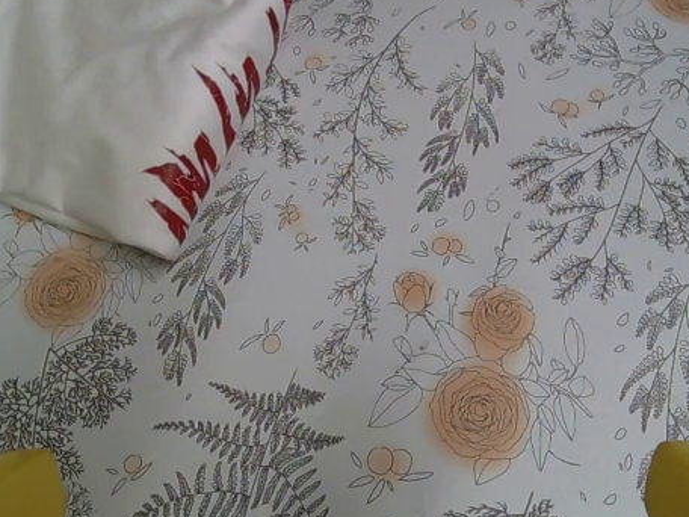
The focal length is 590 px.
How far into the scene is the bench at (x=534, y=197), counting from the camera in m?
The distance from the camera to the bench at (x=534, y=197) comes out to 0.274 meters.
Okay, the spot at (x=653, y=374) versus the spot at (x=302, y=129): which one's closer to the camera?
Of the spot at (x=653, y=374) and the spot at (x=302, y=129), the camera is closer to the spot at (x=653, y=374).
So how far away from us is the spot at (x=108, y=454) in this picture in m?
The distance from the camera to the spot at (x=108, y=454) comes out to 0.238 meters.
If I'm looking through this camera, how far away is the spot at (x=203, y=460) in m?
Seen from the camera, the spot at (x=203, y=460) lies at a depth of 0.234 meters.
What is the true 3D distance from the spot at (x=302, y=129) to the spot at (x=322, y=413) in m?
The direct distance between the spot at (x=302, y=129) and the spot at (x=322, y=413) works out to 0.145 meters.
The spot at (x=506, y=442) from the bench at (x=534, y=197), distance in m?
From the spot at (x=506, y=442) to the bench at (x=534, y=197) it is 0.113 meters.
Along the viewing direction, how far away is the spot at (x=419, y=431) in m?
Along the camera's viewing axis, the spot at (x=419, y=431) is 0.232 meters out.
